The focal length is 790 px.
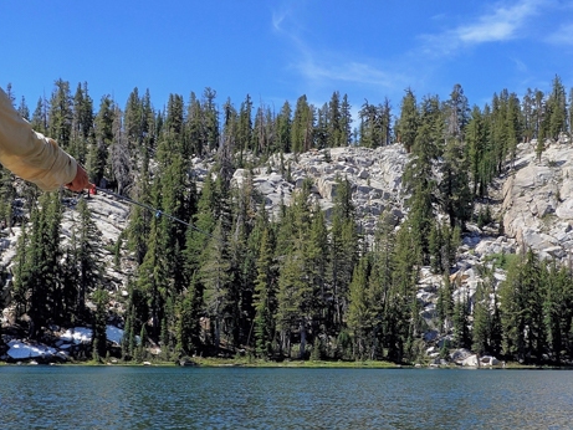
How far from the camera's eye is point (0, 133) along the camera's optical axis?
13.4 feet

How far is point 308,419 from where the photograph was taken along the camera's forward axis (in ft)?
56.1

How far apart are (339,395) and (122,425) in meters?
16.1

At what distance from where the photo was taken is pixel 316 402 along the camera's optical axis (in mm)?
24336

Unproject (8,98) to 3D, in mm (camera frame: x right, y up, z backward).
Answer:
(-1474, 618, -4066)

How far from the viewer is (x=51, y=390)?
2777 centimetres

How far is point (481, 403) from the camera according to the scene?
26.1m

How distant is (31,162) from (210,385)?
104 feet

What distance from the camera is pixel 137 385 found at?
3379 cm

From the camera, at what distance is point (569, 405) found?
25534 mm

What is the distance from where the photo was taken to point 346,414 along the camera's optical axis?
19.3 m

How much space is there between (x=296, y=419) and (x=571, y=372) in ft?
232

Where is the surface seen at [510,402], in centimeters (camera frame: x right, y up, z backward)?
(739, -630, -2726)

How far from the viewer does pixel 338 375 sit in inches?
2188

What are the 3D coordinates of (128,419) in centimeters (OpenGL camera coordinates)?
(-320, -416, -1552)
